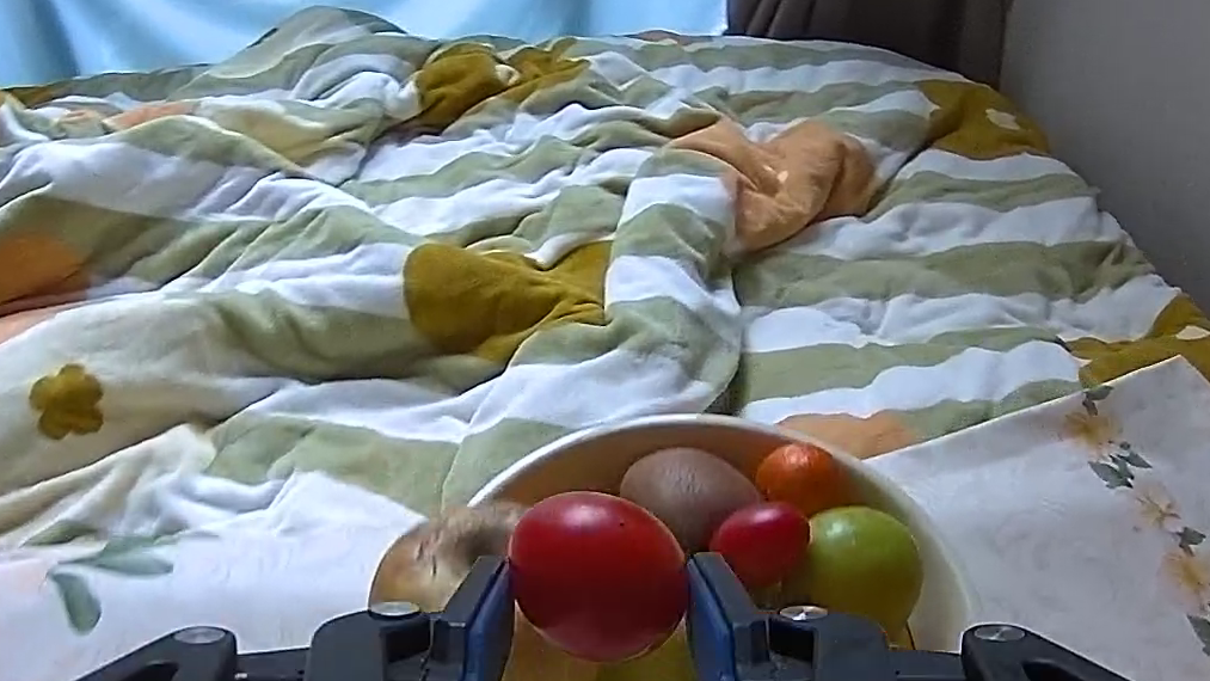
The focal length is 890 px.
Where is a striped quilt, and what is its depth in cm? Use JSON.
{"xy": [53, 374], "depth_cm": 61.7}
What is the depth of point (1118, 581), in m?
0.331
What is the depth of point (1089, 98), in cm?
106.1
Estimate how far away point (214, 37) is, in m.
1.291
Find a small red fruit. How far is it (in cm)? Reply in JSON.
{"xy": [763, 541], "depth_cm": 28.1}
